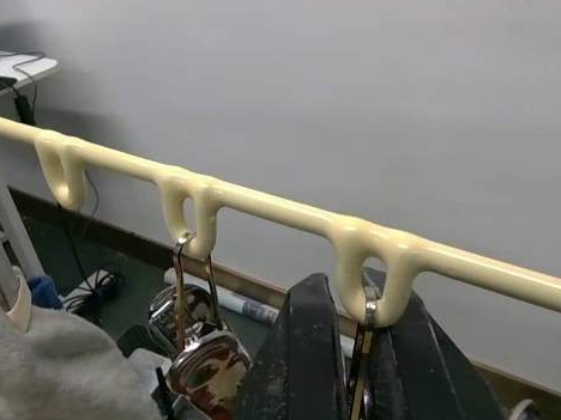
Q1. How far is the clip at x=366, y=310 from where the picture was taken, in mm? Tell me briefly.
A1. It's 78 mm away.

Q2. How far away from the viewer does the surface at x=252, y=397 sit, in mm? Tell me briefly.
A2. That's 64 mm.

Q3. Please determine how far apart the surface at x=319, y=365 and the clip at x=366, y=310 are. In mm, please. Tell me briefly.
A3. The distance is about 16 mm.

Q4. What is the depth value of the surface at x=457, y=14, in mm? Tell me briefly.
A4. 677 mm from the camera.

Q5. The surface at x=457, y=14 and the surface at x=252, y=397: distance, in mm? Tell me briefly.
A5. Roughly 734 mm.

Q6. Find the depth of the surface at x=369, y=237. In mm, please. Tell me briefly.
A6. Roughly 79 mm.

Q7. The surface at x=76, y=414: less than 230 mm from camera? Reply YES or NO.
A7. YES.

